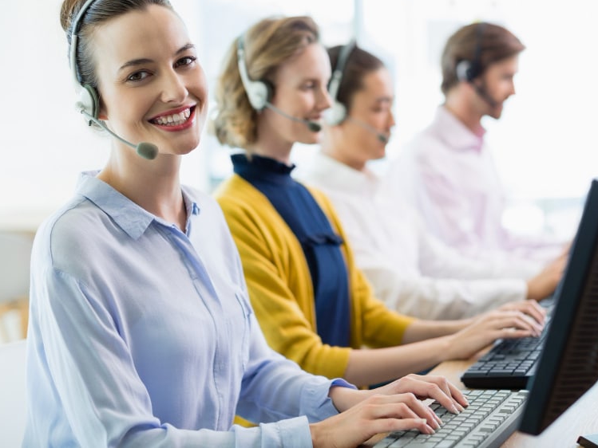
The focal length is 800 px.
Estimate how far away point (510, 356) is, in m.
1.340
